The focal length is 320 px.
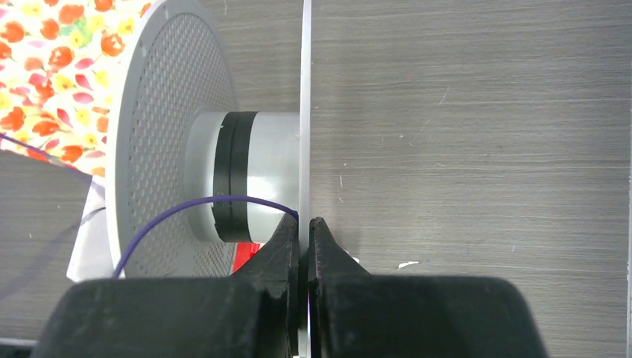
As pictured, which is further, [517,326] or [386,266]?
[386,266]

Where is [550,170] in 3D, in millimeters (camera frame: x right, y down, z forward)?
(322, -17, 431)

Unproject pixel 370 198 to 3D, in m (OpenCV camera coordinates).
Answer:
(0.083, 0.021, 0.459)

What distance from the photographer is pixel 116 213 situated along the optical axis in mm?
104

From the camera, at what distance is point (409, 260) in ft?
1.49

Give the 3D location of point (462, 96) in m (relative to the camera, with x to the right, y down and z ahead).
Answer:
(0.208, -0.120, 0.444)

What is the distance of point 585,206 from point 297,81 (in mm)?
428

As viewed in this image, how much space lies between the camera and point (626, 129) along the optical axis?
0.42 m

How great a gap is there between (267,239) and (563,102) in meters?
0.47

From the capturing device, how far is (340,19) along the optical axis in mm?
462

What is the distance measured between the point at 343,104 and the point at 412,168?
5.30 inches

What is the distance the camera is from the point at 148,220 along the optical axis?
0.407 feet

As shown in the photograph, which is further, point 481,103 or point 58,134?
point 58,134

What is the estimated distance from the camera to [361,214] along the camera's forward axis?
46.0 cm

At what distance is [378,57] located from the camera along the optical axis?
0.46 m

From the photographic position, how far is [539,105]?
43.2 centimetres

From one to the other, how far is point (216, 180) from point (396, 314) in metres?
0.14

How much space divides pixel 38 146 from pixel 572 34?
78.2cm

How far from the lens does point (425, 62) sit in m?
0.45

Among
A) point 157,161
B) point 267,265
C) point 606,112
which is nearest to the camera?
point 267,265

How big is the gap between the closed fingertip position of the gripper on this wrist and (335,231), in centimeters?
32.1

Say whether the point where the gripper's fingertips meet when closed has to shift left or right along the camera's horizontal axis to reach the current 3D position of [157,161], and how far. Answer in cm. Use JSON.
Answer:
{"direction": "left", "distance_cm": 6.0}

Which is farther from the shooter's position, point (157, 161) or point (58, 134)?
point (58, 134)

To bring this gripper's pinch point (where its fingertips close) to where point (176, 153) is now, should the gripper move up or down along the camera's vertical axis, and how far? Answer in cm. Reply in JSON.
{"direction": "up", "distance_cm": 3.2}

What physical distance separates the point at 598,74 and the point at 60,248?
2.720 feet

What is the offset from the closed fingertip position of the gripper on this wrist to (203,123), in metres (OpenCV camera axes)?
(-0.054, -0.049, 0.018)

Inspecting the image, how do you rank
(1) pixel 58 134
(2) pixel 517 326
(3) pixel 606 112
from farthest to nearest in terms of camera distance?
(1) pixel 58 134 > (3) pixel 606 112 > (2) pixel 517 326
